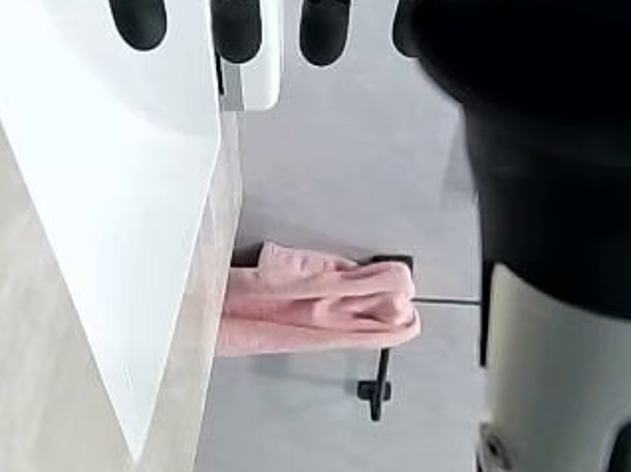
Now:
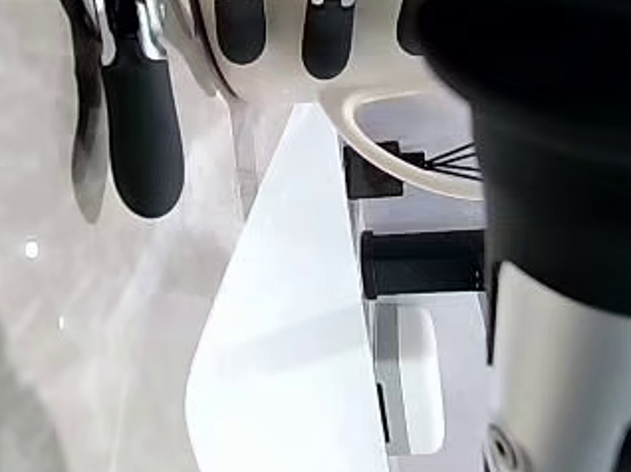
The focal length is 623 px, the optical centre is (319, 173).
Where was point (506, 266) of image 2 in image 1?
on the gripper
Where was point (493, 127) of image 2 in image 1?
on the gripper
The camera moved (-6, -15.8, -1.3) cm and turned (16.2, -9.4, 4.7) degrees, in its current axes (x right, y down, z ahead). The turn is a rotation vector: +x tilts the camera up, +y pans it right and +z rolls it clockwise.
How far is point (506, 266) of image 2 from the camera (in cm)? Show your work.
Same point in image 1: it moves with the camera, so can't triangulate
Estimated depth ≈ 9.3 cm
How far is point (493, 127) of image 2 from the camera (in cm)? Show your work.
Same point in image 1: it moves with the camera, so can't triangulate
Estimated depth ≈ 7.7 cm
